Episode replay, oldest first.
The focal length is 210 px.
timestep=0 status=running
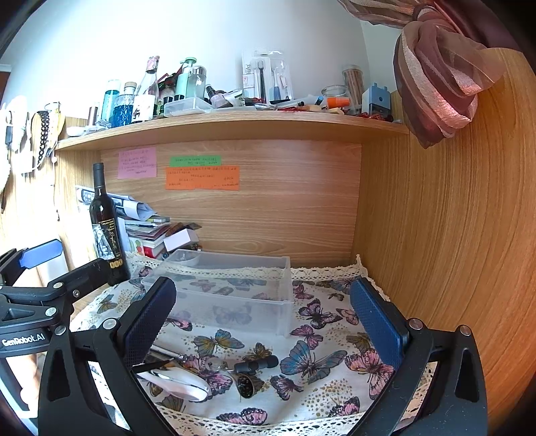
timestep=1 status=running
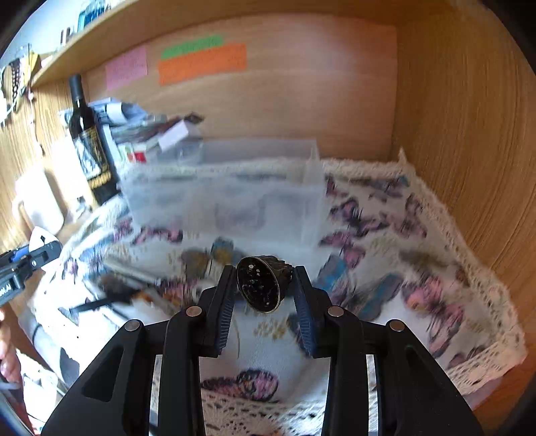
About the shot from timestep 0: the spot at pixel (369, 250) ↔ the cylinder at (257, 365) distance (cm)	35
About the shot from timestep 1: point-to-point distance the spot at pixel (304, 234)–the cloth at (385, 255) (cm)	10
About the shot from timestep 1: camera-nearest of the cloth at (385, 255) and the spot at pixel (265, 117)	cloth at (385, 255)
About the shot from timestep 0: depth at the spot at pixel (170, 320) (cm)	31
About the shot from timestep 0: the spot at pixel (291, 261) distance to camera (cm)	56
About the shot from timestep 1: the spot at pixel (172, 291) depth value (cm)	19
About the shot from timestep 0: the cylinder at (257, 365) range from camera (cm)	23
